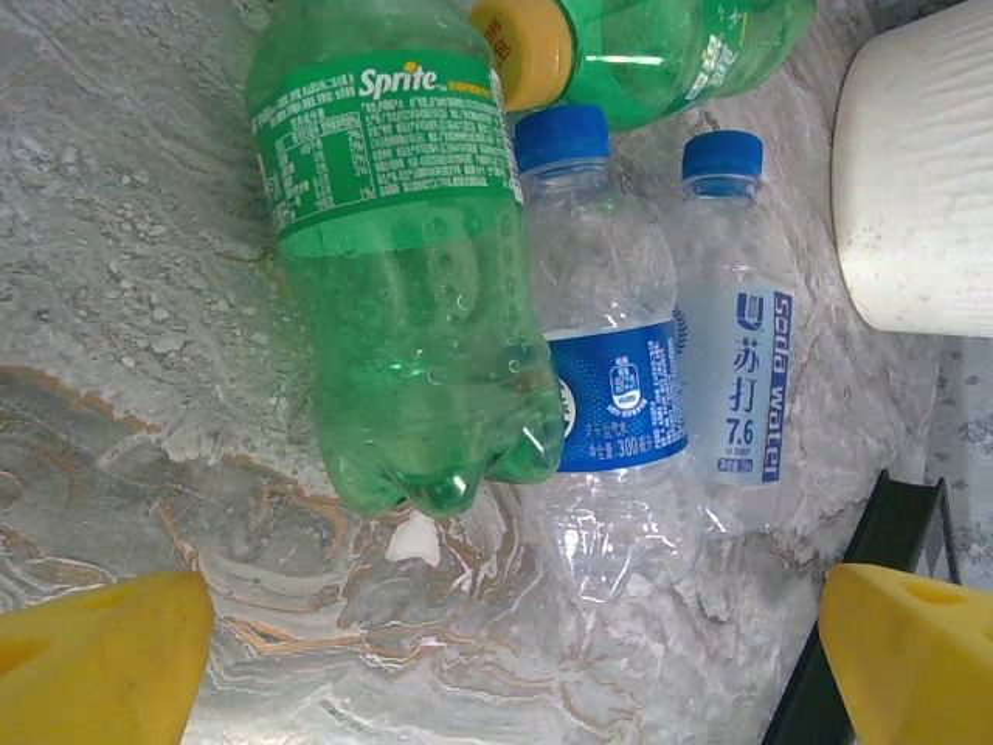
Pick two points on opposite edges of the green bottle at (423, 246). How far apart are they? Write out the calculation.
True size ~ 5.6 cm
Endpoints: (286, 274), (523, 227)
Size in the image = sqrt((523 - 286)**2 + (274 - 227)**2) = 242 px
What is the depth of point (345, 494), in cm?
14.2
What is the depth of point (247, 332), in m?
0.159
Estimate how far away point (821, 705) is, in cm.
38.4
